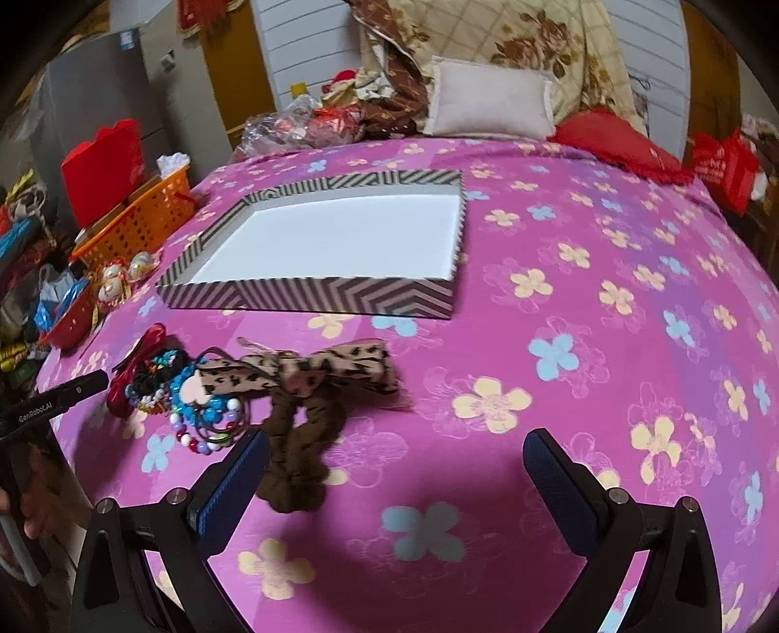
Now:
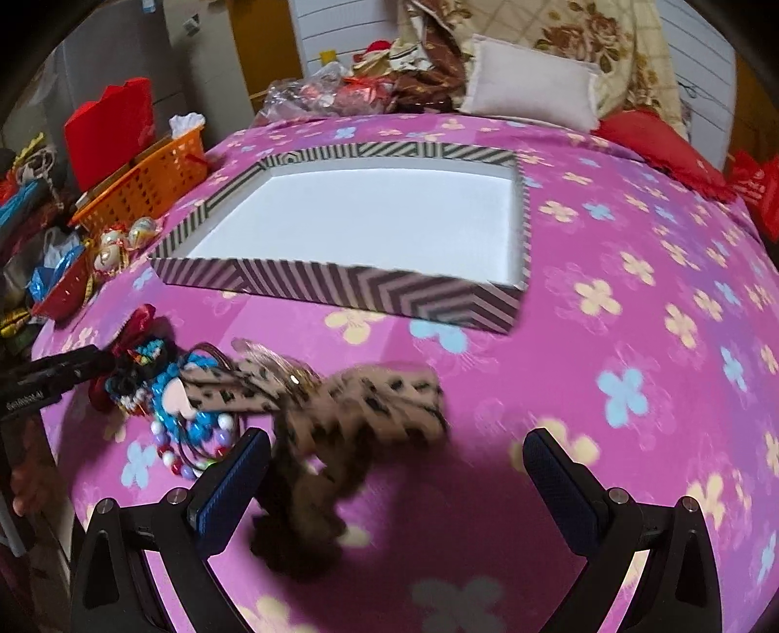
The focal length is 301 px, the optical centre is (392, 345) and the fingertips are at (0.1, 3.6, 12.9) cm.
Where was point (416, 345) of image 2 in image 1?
[377, 334]
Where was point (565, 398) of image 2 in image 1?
[499, 362]
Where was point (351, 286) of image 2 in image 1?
[325, 294]
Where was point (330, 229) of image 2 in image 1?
[308, 252]
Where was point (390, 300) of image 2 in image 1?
[355, 302]
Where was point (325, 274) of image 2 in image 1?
[305, 287]
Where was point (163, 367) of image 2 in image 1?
[179, 370]
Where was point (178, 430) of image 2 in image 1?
[194, 415]
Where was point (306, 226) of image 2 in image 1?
[287, 252]
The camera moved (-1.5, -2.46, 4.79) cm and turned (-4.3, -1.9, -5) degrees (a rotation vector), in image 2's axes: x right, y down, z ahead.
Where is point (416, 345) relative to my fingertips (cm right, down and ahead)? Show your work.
Match in image 1: (377, 334)
Lens distortion: small
With the camera's turn undone = (377, 334) rotated by (4.3, 1.9, 5) degrees = (389, 310)
Shift in y = 310 - 345 = -35 px
Pixels from centre = 310 - 345 = -35 px
Depth = (focal length × move down - pixels from centre × move ahead) / shift = (301 × (-2.46) - (-35) × 4.79) / (-35) = (-740.46 - (-167.65)) / (-35) = -572.81 / (-35) = 16.4 cm
Right of the camera = (x - centre x) × depth / focal length = (416 - 392) × 16.4 / 301 = 1.3 cm
Down from the camera = (y - centre y) × depth / focal length = (345 - 345) × 16.4 / 301 = 0.0 cm
From the fingertips = (right, down, depth) - fingertips = (1.3, 0.0, 16.4) - (0.1, 3.6, 12.9) = (1.2, -3.6, 3.5) cm
Between the fingers? no
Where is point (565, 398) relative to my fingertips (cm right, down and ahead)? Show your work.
Match in image 1: (499, 362)
Lens distortion: too large to triangulate
Depth by eye ≈ 13.6 cm
Right of the camera ≈ 9.0 cm
Down from the camera ≈ 2.7 cm
From the fingertips = (right, down, depth) - fingertips = (9.0, 2.7, 13.6) - (0.1, 3.6, 12.9) = (8.9, -0.9, 0.7) cm
Between the fingers? no
